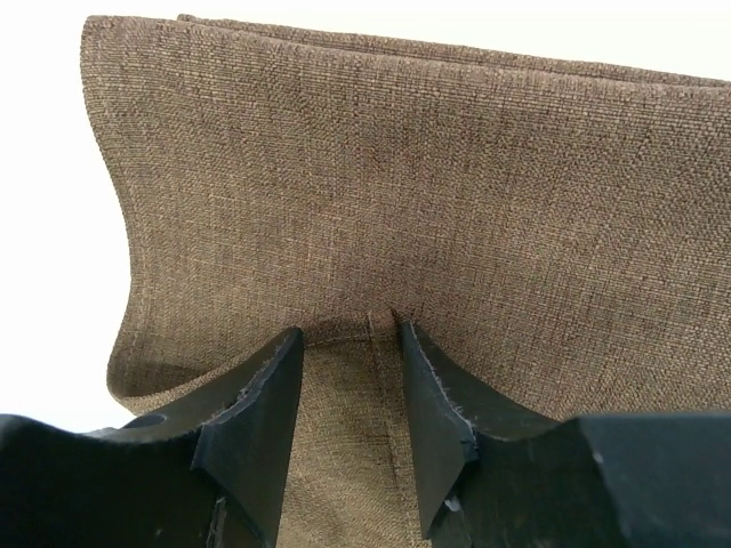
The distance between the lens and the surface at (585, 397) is 13.7 centimetres.
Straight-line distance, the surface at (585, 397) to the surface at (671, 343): 2.9 centimetres.
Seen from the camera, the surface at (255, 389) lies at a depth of 9.1 centimetres.
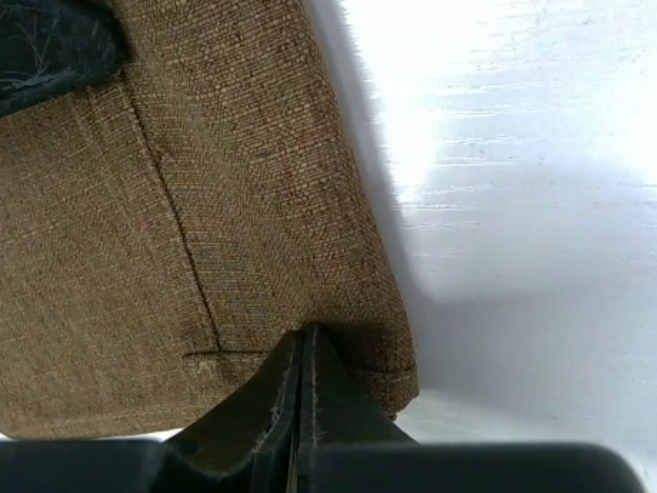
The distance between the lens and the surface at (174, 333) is 16.4 centimetres.
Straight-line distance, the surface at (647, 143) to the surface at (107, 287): 14.3 centimetres.
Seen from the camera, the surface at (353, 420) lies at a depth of 8.5 centimetres.
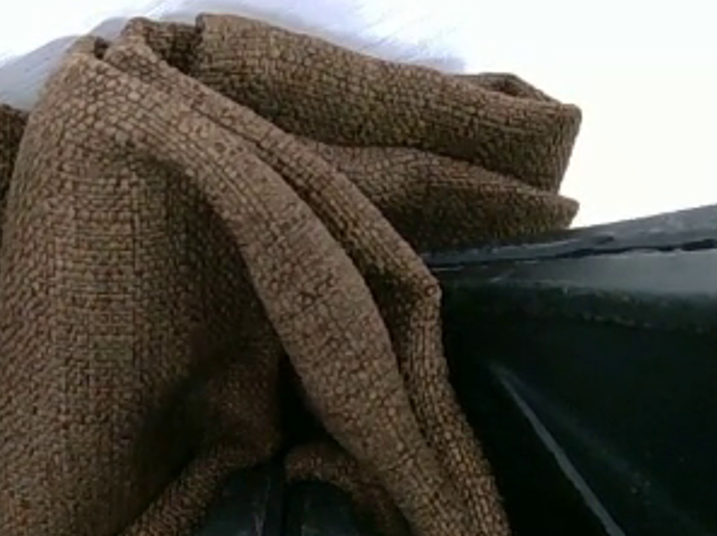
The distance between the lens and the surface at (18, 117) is 10.7 centimetres.
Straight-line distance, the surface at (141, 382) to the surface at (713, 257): 6.2 centimetres.
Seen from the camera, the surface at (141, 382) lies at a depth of 10.6 centimetres.
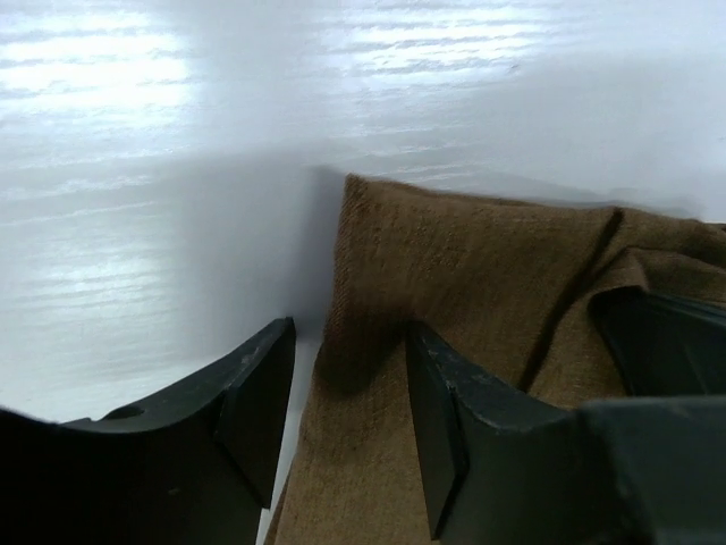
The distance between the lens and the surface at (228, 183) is 12.4 centimetres.
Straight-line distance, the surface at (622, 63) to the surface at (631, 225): 5.4 centimetres.
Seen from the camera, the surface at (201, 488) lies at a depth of 7.0 centimetres.
